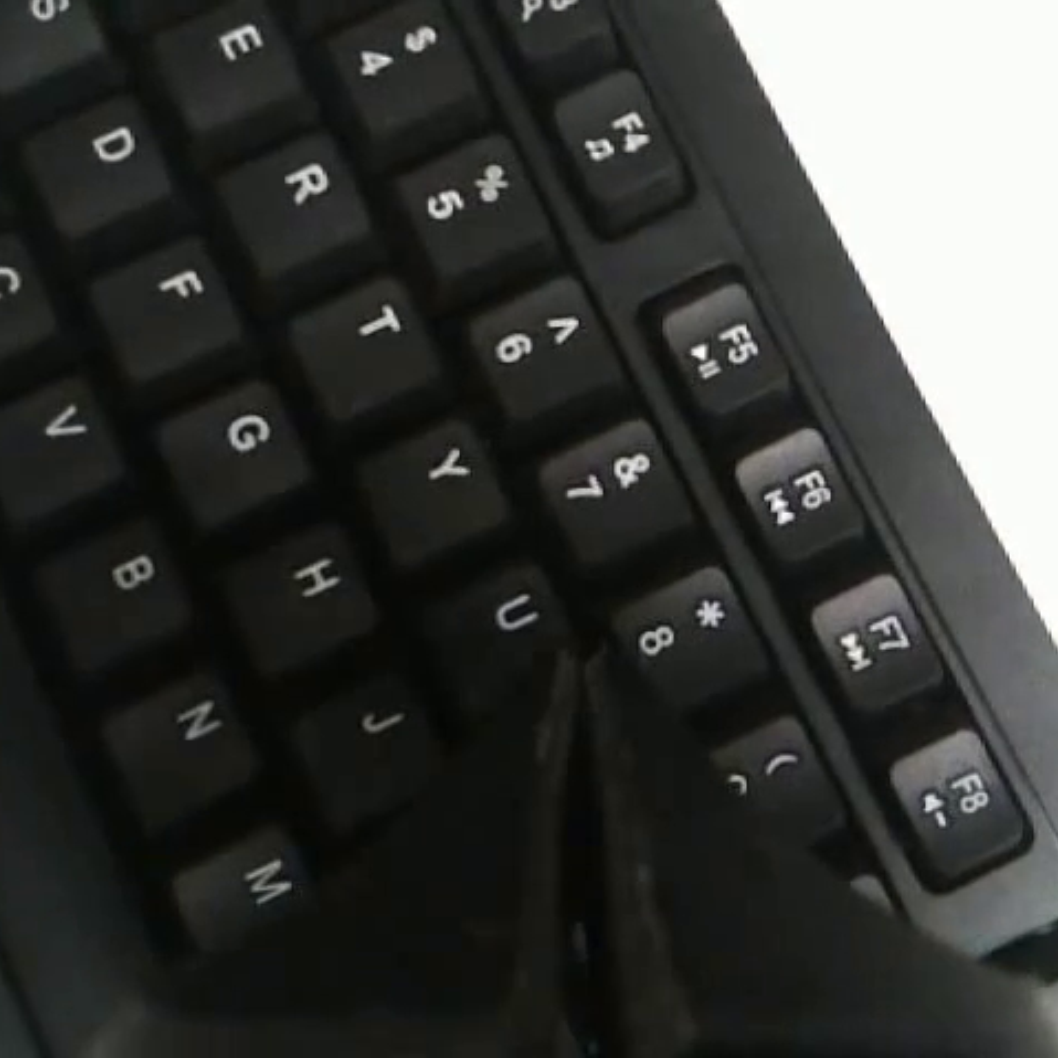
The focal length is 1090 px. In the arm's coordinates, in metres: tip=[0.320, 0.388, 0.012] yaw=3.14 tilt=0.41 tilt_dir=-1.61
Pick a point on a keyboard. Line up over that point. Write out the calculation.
Keyboard: at (343, 361)
Spot straight below the gripper: (578, 782)
Error right in the picture ≈ -0.028 m
Error up in the picture ≈ 0.048 m
Picture right, in the arm's axes = (cos(yaw), sin(yaw)) = (cos(3.14), sin(3.14)) = (-1.000, 0.002)
Picture up, in the arm's axes = (-sin(yaw), cos(yaw)) = (-0.002, -1.000)
Move = error right × picture right + error up × picture up = -0.028 × (-1.000, 0.002) + 0.048 × (-0.002, -1.000) = (0.028, -0.048) m
New position = tip + move = (0.320, 0.388) + (0.028, -0.048) = (0.348, 0.340) m
Length of the move = √(0.028² + (-0.048)²) = 0.056 m
Already lined up (within 0.02 m)? 0.056 ≥ 0.02, so no
